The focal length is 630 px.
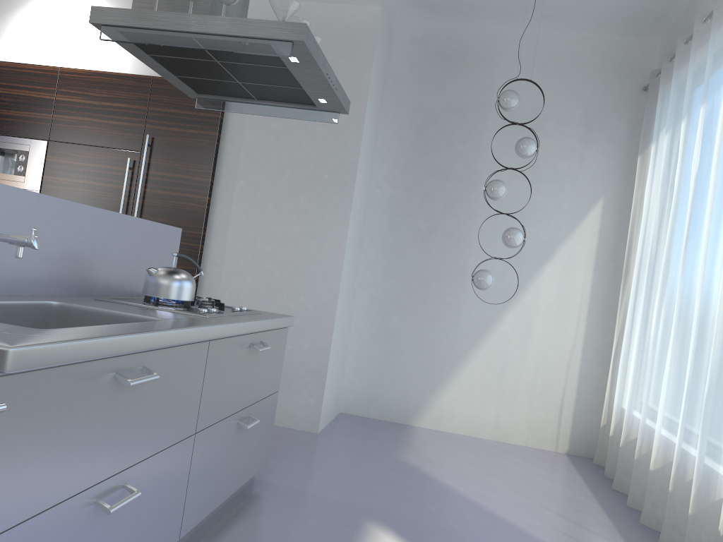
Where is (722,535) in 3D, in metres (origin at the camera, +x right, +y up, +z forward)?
(1.51, -1.10, 2.61)

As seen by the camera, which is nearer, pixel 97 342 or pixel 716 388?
pixel 97 342

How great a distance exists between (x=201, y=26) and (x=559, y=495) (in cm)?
337

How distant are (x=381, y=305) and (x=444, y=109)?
1.79 m

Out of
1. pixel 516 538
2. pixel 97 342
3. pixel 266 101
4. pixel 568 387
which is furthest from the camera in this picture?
pixel 568 387

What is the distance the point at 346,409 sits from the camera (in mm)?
5452

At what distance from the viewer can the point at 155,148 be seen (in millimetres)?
4838

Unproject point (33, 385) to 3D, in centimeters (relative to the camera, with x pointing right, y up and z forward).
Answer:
(-73, -25, 139)

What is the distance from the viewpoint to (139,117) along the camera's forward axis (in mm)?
4871

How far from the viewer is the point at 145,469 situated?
1988 mm

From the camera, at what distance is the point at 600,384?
5134mm

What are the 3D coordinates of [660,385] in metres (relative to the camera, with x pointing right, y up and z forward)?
(1.81, -0.69, 3.79)

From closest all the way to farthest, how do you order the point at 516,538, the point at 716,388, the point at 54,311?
the point at 54,311
the point at 716,388
the point at 516,538

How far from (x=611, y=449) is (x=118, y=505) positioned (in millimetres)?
3750

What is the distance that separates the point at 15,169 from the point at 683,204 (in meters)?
4.90

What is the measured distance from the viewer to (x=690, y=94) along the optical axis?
12.8 ft

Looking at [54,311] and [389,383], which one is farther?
[389,383]

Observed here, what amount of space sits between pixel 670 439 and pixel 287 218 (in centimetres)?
291

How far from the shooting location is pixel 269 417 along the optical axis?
3.31 metres

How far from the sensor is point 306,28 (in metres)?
2.41

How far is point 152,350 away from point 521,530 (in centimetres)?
225

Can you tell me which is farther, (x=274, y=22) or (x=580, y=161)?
(x=580, y=161)

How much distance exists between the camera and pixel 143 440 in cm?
195
